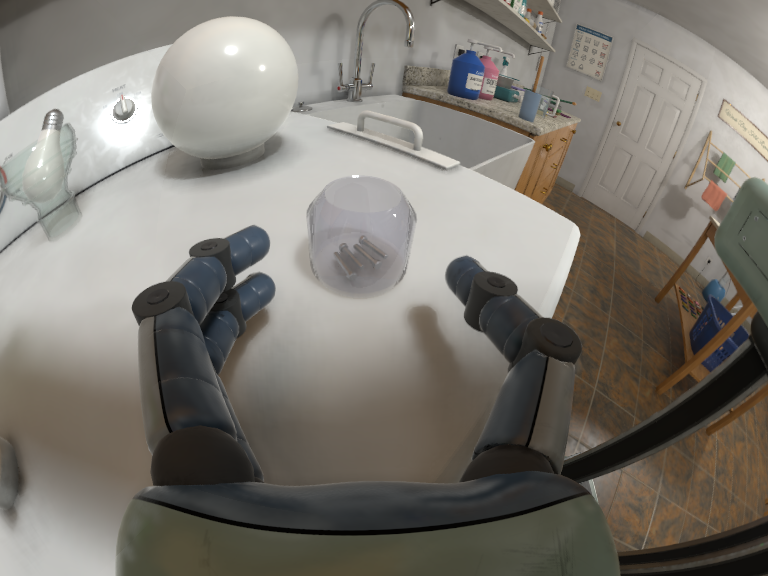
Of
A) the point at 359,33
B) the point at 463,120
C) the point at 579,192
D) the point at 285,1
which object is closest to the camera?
the point at 285,1

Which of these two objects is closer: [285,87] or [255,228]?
[255,228]

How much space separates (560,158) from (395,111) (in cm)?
172.1

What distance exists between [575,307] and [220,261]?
1856 millimetres

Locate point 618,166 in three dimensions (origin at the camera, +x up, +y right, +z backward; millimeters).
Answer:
(1335, 2576, -2291)

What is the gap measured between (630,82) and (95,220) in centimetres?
377.9

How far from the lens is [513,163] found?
0.684 meters

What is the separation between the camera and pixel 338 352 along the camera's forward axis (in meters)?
0.142

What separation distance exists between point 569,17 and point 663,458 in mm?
3835

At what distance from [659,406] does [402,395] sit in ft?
6.194

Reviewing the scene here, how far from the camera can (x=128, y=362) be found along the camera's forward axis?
11.6 cm

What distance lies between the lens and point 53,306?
0.125 metres

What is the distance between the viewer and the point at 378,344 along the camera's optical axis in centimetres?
14.8

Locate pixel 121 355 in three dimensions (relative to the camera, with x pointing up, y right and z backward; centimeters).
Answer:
(-3.9, -15.2, -11.8)

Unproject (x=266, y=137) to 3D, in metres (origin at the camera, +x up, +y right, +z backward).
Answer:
(0.166, -0.129, -0.275)

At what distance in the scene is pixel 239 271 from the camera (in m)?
0.104

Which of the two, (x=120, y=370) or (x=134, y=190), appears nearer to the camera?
(x=120, y=370)

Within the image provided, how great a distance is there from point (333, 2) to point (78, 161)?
0.805m

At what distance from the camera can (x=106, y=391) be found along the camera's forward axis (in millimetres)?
101

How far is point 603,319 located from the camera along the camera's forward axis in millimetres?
1451

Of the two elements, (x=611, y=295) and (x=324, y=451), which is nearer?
(x=324, y=451)

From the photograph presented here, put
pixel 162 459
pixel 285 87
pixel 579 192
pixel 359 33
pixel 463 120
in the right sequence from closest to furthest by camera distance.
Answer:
pixel 162 459
pixel 285 87
pixel 359 33
pixel 463 120
pixel 579 192

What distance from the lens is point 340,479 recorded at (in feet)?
0.328
